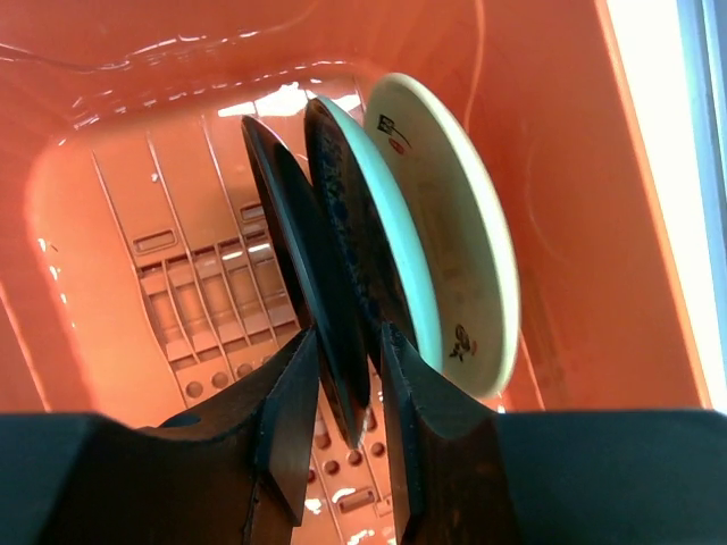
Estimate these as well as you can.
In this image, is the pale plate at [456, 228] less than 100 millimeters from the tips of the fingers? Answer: Yes.
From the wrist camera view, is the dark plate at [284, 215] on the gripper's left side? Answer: Yes.
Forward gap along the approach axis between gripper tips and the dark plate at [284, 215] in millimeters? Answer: Roughly 20 millimeters.
